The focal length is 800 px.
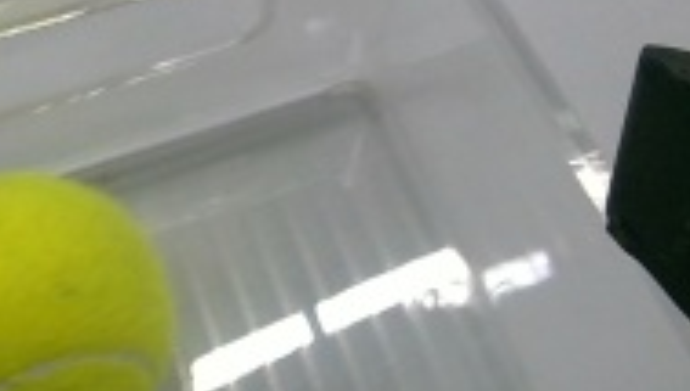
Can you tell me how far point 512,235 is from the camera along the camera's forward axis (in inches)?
9.03

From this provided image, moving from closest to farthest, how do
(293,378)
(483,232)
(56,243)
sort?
(56,243) → (293,378) → (483,232)

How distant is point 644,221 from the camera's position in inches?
3.91

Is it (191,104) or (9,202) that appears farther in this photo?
(191,104)

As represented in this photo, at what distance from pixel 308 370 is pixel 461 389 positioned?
0.039m

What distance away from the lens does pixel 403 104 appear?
24.3cm

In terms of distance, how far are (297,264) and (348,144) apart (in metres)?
0.040

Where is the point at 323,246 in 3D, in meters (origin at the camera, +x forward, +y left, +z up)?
(0.222, 0.007, -0.014)

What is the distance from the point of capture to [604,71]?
255 millimetres

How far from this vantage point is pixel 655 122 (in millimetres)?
96

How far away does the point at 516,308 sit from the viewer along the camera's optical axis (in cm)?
22.1

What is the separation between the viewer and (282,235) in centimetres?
22.2

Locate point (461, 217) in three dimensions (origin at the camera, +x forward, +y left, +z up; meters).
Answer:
(0.230, -0.032, -0.006)

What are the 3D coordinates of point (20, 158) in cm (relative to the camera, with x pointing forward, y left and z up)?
(22.2, 9.5, 1.1)

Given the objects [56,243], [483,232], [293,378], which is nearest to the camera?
[56,243]

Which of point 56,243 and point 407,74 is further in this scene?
point 407,74

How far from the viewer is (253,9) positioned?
252mm

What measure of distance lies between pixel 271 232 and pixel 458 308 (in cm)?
5.4

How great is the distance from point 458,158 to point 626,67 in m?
0.064

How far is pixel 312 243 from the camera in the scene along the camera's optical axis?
222mm

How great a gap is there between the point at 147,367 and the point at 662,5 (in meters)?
0.201

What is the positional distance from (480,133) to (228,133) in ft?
0.245

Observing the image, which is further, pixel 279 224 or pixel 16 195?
pixel 279 224
